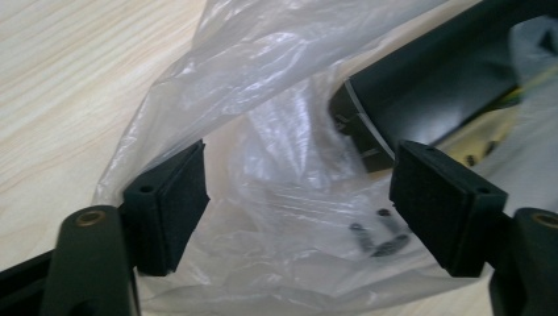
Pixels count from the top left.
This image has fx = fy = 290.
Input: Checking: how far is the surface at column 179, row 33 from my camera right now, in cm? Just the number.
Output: 18.3
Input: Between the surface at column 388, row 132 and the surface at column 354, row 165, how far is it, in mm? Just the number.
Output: 48
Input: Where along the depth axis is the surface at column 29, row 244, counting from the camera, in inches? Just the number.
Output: 6.1
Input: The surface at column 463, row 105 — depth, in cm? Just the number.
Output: 14.5
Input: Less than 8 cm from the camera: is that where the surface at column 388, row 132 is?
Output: no
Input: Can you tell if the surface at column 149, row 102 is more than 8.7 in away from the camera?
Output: no
